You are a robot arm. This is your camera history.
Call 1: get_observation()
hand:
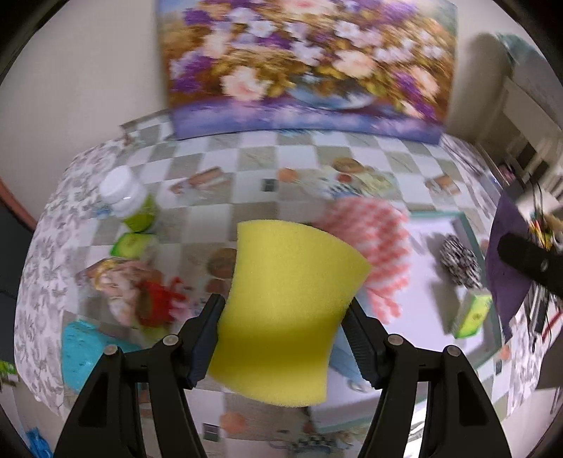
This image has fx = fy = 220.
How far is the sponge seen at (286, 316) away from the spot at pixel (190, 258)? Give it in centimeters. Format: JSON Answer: {"value_cm": 20.6}
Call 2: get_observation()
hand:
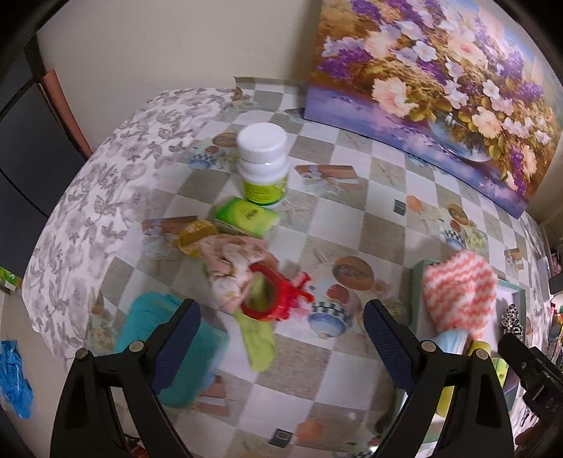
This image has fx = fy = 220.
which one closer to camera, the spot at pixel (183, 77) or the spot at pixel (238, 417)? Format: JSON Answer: {"value": "spot at pixel (238, 417)"}
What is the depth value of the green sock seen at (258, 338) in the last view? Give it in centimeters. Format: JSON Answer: {"value_cm": 20.8}
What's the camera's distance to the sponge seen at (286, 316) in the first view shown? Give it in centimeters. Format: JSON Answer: {"value_cm": 9.5}
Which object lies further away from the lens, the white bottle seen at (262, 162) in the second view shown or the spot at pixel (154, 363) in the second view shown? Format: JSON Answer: {"value": "white bottle seen at (262, 162) in the second view shown"}
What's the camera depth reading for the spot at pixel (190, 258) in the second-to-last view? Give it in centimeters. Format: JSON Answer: {"value_cm": 26.2}
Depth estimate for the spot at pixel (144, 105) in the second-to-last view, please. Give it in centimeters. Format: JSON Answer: {"value_cm": 38.5}
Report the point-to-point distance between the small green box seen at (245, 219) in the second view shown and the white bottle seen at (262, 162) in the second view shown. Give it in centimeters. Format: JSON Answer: {"value_cm": 6.6}
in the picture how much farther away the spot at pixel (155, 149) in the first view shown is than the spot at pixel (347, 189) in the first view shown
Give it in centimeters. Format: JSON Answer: {"value_cm": 6.9}
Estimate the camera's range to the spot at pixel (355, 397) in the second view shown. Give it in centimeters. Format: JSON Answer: {"value_cm": 18.1}
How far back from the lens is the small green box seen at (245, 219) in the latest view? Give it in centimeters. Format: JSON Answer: {"value_cm": 23.6}
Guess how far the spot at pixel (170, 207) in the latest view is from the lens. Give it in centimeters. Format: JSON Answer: {"value_cm": 28.1}
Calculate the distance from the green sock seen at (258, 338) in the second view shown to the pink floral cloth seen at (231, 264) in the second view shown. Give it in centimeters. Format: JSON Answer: {"value_cm": 8.2}
